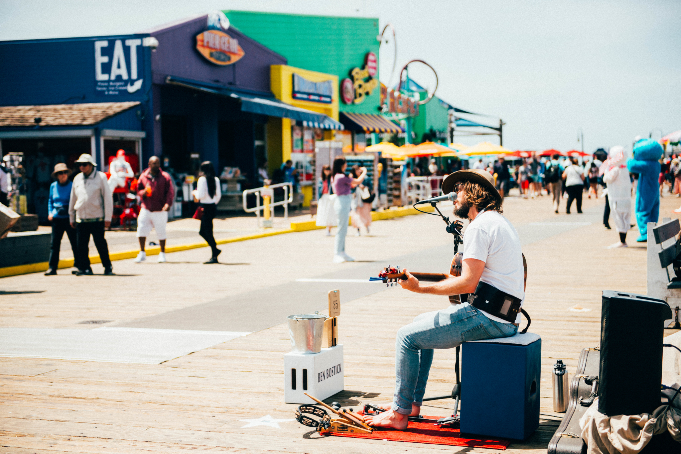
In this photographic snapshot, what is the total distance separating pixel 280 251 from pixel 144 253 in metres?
2.86

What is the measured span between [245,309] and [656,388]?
5.94 metres

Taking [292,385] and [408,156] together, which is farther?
[408,156]

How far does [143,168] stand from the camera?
74.1 feet

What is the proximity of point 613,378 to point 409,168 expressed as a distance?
34.9 meters

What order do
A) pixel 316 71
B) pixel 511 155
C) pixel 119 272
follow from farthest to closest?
pixel 511 155
pixel 316 71
pixel 119 272

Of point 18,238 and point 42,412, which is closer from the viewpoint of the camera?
point 42,412

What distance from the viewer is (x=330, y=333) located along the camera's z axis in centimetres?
538

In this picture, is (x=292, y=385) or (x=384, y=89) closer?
(x=292, y=385)

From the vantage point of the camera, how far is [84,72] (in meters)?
22.5

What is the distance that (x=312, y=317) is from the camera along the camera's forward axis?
5094 mm

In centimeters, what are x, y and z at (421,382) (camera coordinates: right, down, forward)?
(51, 98, 461)

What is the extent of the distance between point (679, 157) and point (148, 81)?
35.0m

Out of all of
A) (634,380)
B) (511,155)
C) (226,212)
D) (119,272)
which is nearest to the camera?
(634,380)

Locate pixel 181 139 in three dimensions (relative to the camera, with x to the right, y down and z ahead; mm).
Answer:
(-5549, -3056, 25375)

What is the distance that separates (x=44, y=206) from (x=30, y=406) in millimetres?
17696

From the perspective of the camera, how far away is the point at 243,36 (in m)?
26.9

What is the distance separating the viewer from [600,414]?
3607 mm

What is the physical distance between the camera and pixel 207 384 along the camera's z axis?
5.64 metres

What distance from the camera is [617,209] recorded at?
14078mm

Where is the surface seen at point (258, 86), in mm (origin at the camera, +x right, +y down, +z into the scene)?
(-3129, -5398, 27891)

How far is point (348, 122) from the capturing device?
115 feet

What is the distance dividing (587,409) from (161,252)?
10532 mm
